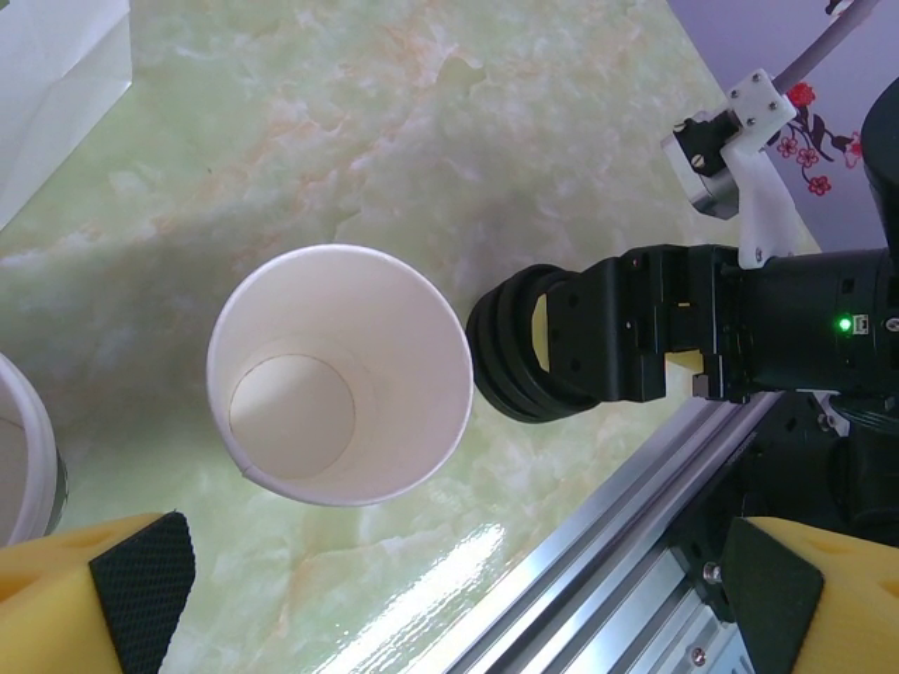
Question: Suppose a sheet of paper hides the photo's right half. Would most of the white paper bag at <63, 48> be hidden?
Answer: no

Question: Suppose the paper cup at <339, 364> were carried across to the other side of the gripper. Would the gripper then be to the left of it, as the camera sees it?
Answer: yes

